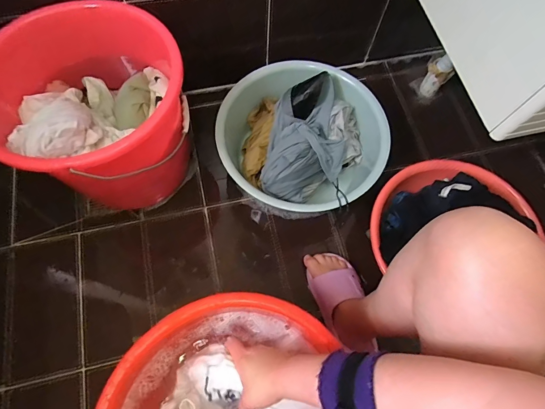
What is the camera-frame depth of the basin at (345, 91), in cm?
82.9
